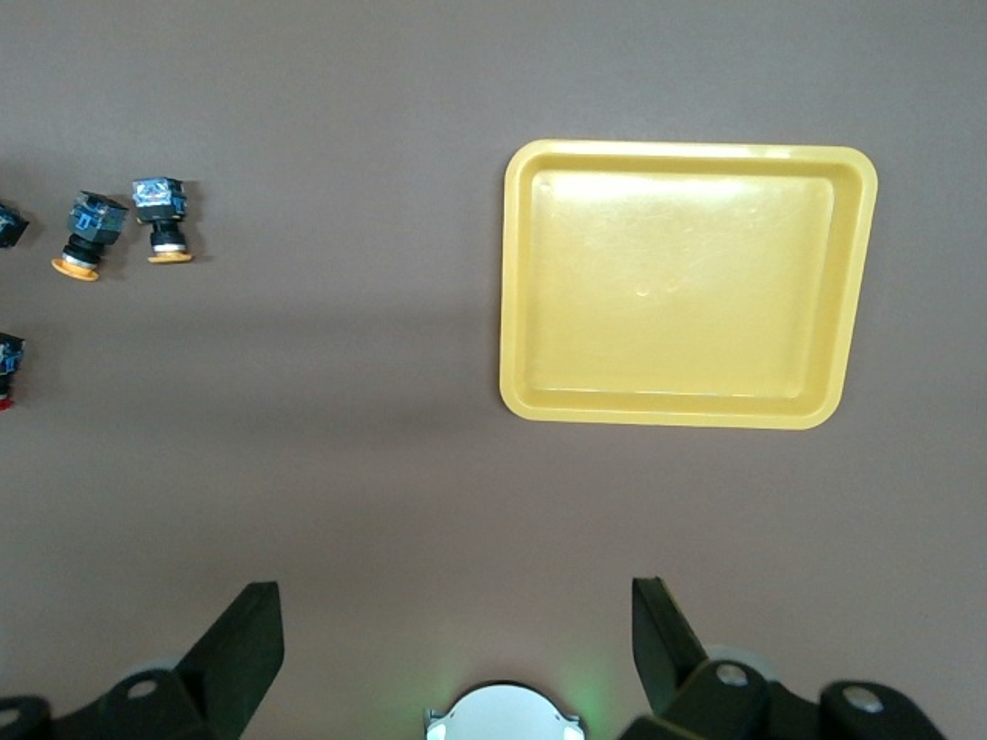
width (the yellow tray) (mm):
336
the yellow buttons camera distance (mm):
561
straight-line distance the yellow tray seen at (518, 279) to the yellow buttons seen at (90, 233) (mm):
409
